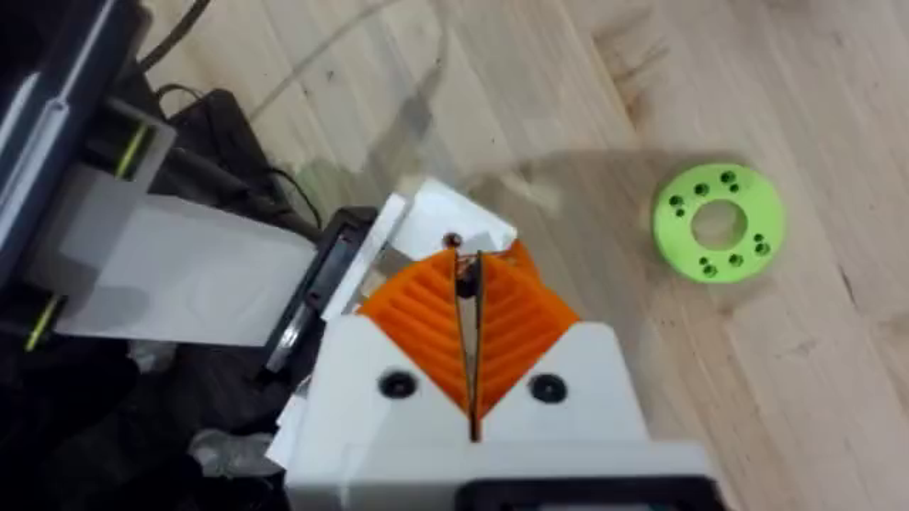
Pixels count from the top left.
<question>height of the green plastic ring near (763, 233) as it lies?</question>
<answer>roughly 0.021 m</answer>
